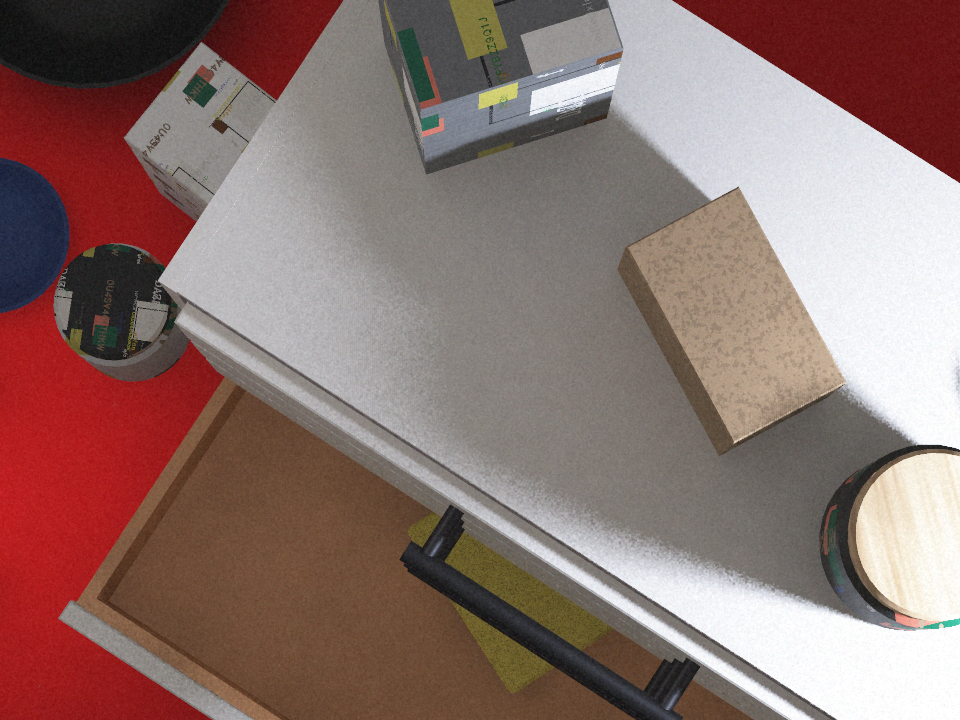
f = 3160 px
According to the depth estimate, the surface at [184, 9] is 6.3 feet from the camera.
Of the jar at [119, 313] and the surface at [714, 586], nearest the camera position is the surface at [714, 586].
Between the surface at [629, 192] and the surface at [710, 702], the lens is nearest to the surface at [629, 192].
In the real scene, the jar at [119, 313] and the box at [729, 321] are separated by 1.7 feet, point to point.
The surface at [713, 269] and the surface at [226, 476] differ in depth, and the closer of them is the surface at [713, 269].
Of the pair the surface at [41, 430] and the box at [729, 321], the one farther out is the surface at [41, 430].
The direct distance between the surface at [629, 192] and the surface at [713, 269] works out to 0.3 feet.
